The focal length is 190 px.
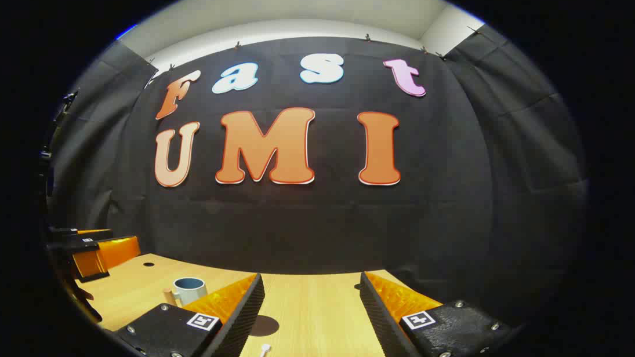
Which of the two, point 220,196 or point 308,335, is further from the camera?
point 220,196

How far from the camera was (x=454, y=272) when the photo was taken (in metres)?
0.57

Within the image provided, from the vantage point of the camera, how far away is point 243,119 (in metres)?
0.63

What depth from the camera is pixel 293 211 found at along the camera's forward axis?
23.95 inches

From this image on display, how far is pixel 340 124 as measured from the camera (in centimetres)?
64.1

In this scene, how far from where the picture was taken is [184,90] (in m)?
0.65

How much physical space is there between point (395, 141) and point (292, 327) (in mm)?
720

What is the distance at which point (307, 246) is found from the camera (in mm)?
604

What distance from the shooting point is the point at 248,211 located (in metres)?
0.60

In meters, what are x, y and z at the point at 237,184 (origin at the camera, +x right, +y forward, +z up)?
(-0.278, 0.607, -0.020)

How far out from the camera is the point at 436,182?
24.80 inches

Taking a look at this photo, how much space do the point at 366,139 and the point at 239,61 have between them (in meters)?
0.74

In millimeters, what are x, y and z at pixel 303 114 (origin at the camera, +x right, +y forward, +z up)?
(-48, 637, 264)

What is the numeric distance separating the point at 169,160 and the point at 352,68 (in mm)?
911

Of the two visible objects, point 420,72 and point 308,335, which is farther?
point 420,72

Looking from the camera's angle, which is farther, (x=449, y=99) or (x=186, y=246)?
(x=449, y=99)

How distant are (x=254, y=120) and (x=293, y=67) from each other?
0.34 metres

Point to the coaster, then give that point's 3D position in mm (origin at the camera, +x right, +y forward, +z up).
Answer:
[263, 325], at (-113, 265, -356)
